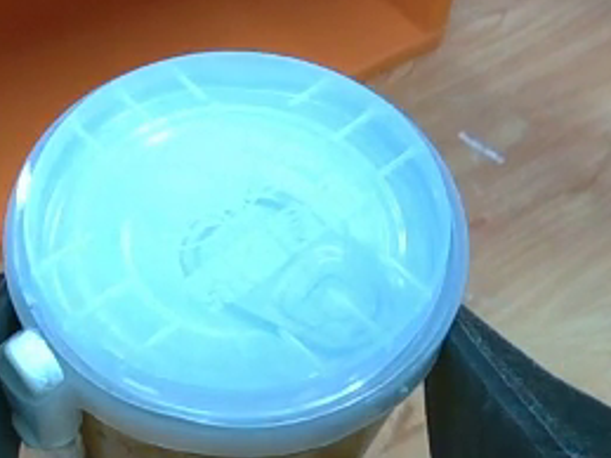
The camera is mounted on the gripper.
depth of the can at column 227, row 331: 12 cm
depth to point column 352, row 171: 14 cm
estimated depth of point column 222, row 397: 11 cm
point column 288, row 329 camera range: 12 cm
lens-to-point column 230, row 114 distance: 14 cm
point column 324, row 400 depth (from camera): 12 cm
point column 41, row 442 depth value: 13 cm
point column 104, row 192 camera depth: 13 cm
